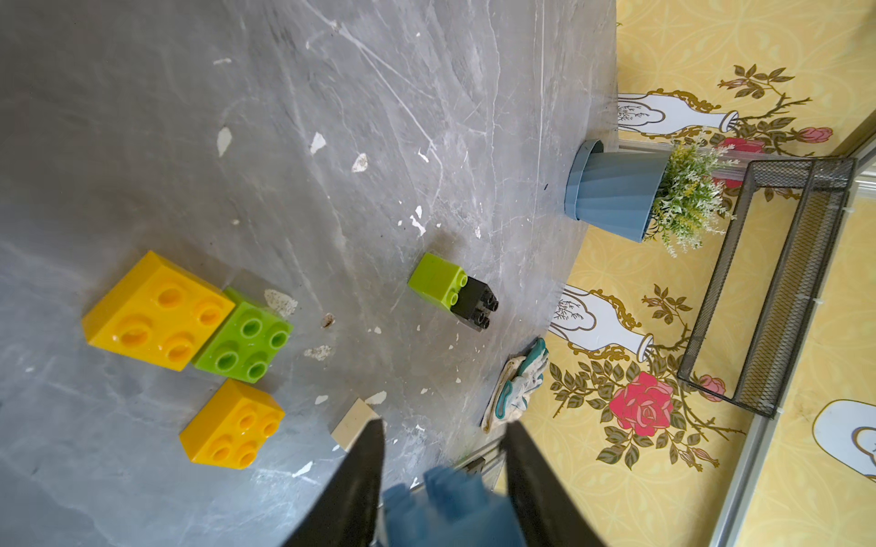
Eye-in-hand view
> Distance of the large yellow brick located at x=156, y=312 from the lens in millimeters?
Approximately 114 mm
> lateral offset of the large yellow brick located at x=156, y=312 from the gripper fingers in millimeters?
Left 106 mm
